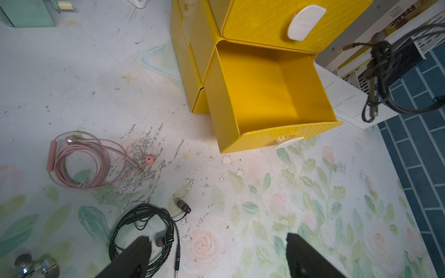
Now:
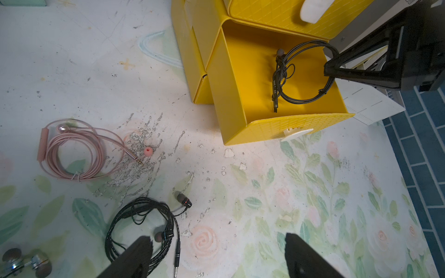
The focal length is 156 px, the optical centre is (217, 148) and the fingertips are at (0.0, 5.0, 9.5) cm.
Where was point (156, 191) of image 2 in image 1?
[157, 198]
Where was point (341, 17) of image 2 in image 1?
[327, 33]
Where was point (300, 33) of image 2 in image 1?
[290, 48]
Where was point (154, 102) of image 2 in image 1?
[154, 113]
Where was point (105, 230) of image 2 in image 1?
[109, 236]
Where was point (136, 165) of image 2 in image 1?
[138, 173]
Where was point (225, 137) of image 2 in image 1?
[221, 146]
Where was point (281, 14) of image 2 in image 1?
[270, 34]
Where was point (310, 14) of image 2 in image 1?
[296, 33]
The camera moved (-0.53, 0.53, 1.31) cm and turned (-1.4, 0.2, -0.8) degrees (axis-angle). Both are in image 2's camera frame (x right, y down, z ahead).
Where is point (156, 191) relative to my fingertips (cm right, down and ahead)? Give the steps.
Match in image 1: (157, 198)
Lens distortion: small
With the camera's turn undone = (157, 198) rotated by (1.4, -0.2, 0.8) degrees = (156, 193)
Parallax in y = 193 - 191 = 2 px, too small to triangulate
Depth by eye: about 22.4 cm
Right of the camera: about -8.7 cm
Down from the camera: about 5.7 cm
Offset = (right, down, depth) - fingertips = (-8.7, 5.7, 22.4) - (0.0, 5.0, 9.5) = (-8.7, 0.7, 12.9) cm
Between the fingers? no
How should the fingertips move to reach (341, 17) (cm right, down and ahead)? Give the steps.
Match in image 1: (327, 33)
Lens distortion: small
With the camera's turn undone = (327, 33) rotated by (1.4, -0.2, 0.8) degrees = (330, 29)
Parallax in y = 29 - 17 = 12 px
Pixels from centre = 29 - 148 = -119 px
Depth = (focal length * move down - pixels from centre * move ahead) / parallax = (156 * 0.53 - (-119) * 1.31) / 12 = (82.68 - (-155.89)) / 12 = 238.57 / 12 = 19.9 cm
Right of the camera: about 15.8 cm
Down from the camera: about -15.8 cm
Offset = (right, down, depth) - fingertips = (15.8, -15.8, 19.9) - (0.0, 5.0, 9.5) = (15.8, -20.8, 10.4) cm
Between the fingers? no
